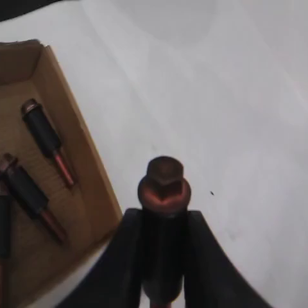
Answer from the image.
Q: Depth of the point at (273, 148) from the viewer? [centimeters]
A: ~41.8 centimeters
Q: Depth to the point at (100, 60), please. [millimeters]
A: ~332 millimeters
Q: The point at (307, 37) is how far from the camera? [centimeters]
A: ~45.1 centimeters
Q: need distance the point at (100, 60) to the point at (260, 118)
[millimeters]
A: ~229 millimeters
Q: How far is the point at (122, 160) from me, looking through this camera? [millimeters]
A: ~289 millimeters
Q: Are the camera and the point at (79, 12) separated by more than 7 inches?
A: Yep
